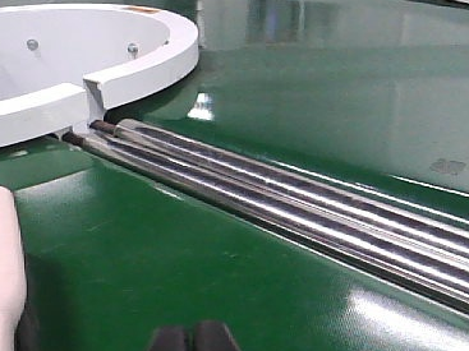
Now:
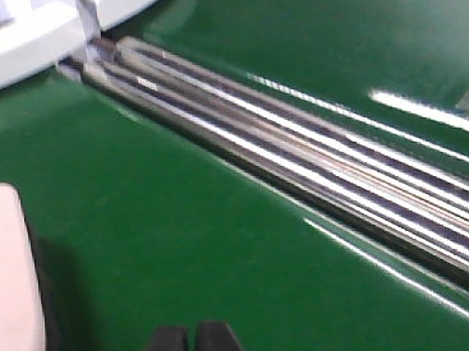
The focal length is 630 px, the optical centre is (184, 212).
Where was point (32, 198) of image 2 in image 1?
[25, 226]
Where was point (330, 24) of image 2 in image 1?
[312, 115]
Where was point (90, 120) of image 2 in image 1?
[86, 173]
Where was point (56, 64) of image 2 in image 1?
[59, 136]
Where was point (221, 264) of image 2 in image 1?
[203, 277]
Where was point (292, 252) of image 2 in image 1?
[272, 268]
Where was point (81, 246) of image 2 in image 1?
[67, 262]
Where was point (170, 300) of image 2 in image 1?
[151, 303]
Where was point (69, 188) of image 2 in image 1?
[61, 219]
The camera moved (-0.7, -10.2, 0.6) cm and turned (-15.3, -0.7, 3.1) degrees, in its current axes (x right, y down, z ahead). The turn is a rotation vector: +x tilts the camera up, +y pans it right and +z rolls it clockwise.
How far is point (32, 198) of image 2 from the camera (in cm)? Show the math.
Same point in image 1: (25, 226)
Lens distortion: small
Without the rotation = (25, 226) rotated by (15.3, 0.7, -3.1) degrees = (25, 64)
Shift in y = 64 - 198 = -134 px
Pixels from centre = 64 - 212 = -148 px
Depth = (focal length * move down - pixels from centre * move ahead) / shift = (630 * (-10.2) - (-148) * 0.6) / (-134) = (-6426 - (-88.8)) / (-134) = -6337.2 / (-134) = 47.3 cm
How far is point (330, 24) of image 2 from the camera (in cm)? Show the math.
Same point in image 1: (312, 115)
Lens distortion: small
Without the rotation = (312, 115) rotated by (15.3, 0.7, -3.1) degrees = (320, -78)
Shift in y = -78 - 24 = -102 px
Pixels from centre = -78 - 212 = -290 px
Depth = (focal length * move down - pixels from centre * move ahead) / shift = (630 * (-10.2) - (-290) * 0.6) / (-102) = (-6426 - (-174)) / (-102) = -6252 / (-102) = 61.3 cm
